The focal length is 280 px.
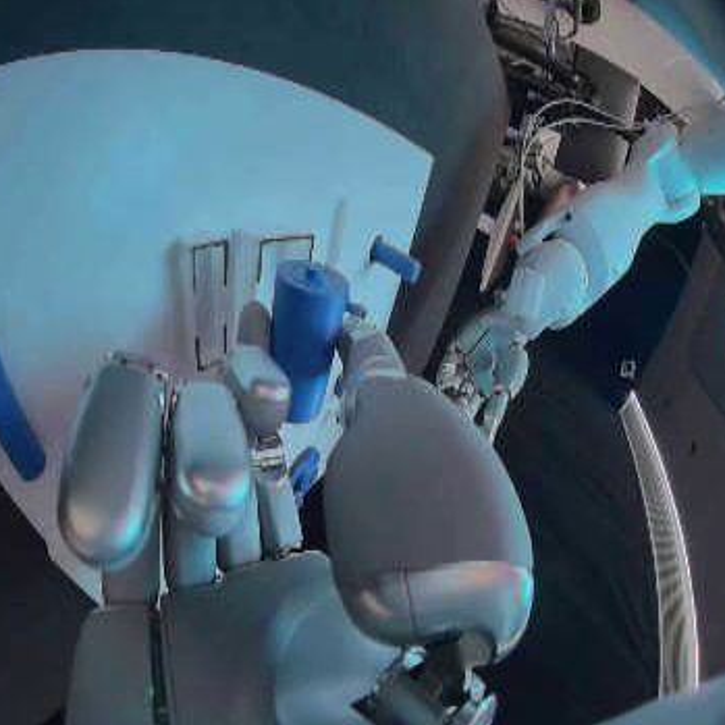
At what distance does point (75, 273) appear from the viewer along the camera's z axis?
6.7 cm

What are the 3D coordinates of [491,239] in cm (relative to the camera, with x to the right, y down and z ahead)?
(72.6, -54.1, 145.7)

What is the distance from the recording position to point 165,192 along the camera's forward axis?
90mm

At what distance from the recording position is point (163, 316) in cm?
11.1

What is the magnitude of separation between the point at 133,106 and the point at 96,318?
71mm

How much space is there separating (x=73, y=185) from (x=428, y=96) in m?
0.285

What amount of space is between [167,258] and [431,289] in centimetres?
44.3

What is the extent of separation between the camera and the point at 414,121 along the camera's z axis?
228 millimetres

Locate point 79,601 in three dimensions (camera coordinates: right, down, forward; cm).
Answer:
(-17.0, 12.0, 8.6)

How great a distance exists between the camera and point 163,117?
7.6cm

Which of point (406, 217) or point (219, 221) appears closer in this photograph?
point (219, 221)

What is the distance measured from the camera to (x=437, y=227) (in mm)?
387

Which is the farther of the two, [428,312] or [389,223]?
[428,312]

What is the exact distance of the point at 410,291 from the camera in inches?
15.65

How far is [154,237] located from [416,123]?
23.9cm

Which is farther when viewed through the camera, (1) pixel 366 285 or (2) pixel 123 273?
(1) pixel 366 285

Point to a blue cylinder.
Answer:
(306, 327)

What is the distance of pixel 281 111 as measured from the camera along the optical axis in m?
0.121
